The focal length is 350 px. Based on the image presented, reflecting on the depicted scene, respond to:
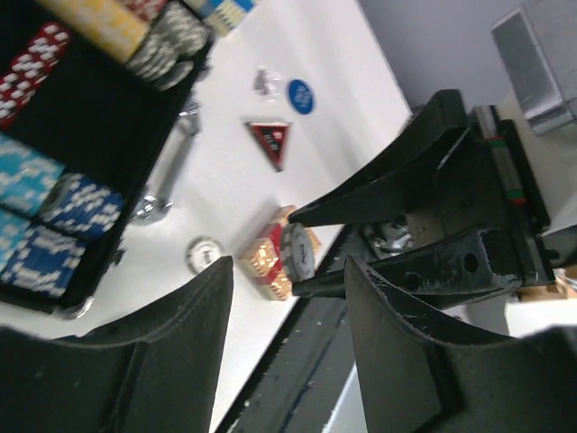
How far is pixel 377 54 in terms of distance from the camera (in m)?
0.651

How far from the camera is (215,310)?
0.118m

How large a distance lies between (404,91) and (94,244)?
28.03 inches

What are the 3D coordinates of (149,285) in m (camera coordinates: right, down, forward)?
(-0.124, 0.058, 0.306)

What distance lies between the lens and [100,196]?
24.7 cm

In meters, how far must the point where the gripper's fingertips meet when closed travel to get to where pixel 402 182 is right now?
0.078

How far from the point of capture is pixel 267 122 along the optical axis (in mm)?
430

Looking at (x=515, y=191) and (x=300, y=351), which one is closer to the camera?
(x=515, y=191)

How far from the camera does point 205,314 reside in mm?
104

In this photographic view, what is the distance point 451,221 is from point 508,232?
0.133ft

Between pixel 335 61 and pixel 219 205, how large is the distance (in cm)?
33.0

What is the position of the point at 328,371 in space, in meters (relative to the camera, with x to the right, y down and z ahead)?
(0.046, 0.190, 0.438)

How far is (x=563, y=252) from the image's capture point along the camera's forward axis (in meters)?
0.160

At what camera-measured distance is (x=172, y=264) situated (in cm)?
32.3

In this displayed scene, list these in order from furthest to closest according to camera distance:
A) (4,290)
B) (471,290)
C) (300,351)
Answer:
(300,351)
(4,290)
(471,290)

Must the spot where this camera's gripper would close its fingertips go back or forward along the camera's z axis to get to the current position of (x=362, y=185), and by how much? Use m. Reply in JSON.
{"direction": "forward", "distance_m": 0.040}

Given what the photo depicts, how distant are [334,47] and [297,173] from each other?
242mm

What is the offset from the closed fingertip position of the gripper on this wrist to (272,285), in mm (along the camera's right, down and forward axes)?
(-18, 53, 226)

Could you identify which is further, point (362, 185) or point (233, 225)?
point (233, 225)

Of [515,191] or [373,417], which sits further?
[515,191]

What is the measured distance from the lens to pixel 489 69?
668 mm

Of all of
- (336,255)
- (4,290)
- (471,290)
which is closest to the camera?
(471,290)

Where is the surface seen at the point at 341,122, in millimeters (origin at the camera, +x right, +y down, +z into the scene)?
(76, -148, 538)

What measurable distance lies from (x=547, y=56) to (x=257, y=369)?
360 mm

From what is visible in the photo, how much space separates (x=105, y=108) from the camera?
29.1 cm

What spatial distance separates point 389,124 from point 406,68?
18.4 cm

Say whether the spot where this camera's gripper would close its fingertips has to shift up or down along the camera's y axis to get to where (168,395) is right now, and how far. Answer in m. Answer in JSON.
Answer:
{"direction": "down", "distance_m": 0.020}
